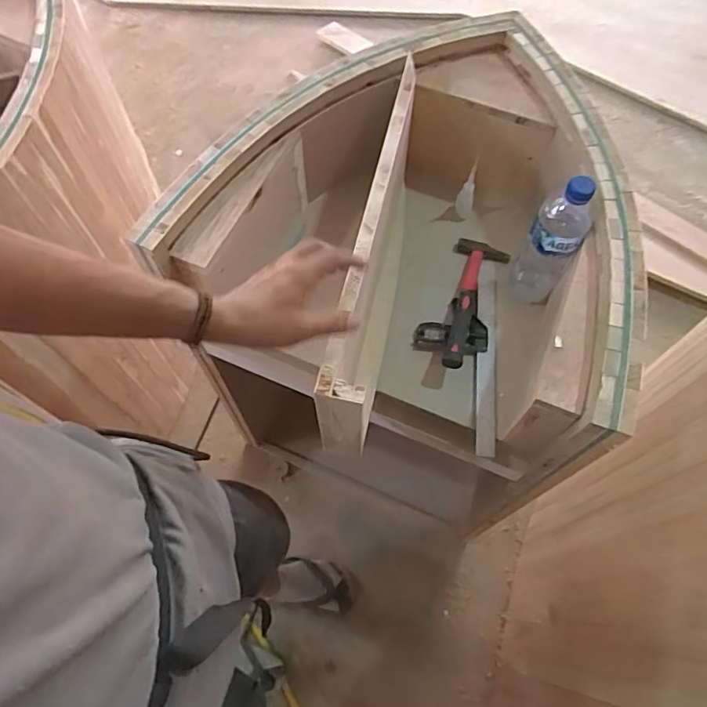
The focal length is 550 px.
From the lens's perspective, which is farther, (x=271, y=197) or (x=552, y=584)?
(x=552, y=584)

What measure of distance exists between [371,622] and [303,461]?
0.43 metres

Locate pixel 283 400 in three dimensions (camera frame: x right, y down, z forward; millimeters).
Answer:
(-186, 124, 1449)

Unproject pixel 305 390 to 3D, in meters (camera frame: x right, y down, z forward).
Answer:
(-0.077, 0.059, 0.868)

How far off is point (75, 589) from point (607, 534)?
0.82m

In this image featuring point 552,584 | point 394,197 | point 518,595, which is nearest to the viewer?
point 394,197

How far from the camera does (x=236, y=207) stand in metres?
0.73

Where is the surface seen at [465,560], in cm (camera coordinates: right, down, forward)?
(28.2, 51.8, 137.2)

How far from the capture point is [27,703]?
234mm

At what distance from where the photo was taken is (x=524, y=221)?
36.39 inches

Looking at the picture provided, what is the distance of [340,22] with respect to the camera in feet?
7.75

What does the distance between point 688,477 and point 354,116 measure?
69.0cm

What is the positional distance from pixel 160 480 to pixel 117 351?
2.600 ft

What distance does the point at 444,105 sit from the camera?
830 mm

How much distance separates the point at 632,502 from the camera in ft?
2.65

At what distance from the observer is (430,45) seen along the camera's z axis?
0.81 metres

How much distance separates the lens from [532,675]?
3.318ft

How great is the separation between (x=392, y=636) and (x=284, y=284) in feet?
3.66

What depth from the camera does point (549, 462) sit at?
2.278 feet

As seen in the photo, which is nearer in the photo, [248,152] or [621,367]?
[621,367]

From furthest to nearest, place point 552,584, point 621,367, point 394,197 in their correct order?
point 552,584, point 394,197, point 621,367

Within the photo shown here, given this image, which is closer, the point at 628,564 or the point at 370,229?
the point at 370,229

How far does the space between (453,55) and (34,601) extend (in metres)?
0.88
